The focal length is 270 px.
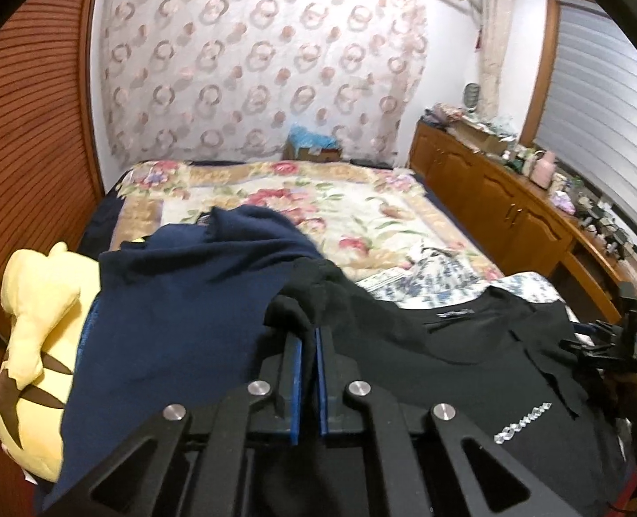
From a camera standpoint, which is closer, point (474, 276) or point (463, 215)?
point (474, 276)

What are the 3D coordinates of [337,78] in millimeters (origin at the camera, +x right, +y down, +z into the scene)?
(136, -1217, 1552)

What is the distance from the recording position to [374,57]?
1471 millimetres

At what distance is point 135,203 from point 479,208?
5.766ft

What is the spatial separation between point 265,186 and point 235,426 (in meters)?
1.061

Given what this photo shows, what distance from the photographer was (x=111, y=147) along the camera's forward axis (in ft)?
4.494

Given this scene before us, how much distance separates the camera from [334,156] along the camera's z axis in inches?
65.68

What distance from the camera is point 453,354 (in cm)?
25.3

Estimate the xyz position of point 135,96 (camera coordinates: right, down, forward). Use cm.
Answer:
(-115.8, -104.8, 122.4)

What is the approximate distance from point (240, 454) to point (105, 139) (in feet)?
6.898

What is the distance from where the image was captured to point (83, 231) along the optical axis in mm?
604

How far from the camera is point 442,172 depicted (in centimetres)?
175.0

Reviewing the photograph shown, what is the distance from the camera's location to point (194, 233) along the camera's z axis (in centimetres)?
18.8

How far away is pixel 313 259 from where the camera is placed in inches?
7.29

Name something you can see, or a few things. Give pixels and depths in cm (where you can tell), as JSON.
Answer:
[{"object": "navy garment", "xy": [188, 307], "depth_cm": 15.4}, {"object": "wooden louvred door", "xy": [23, 147]}, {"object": "yellow plush toy", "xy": [36, 338]}, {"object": "black T-shirt", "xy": [467, 369], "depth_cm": 24.0}]

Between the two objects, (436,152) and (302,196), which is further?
(436,152)

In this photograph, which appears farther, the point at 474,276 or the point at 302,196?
the point at 302,196

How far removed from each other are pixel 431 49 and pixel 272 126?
4.514ft
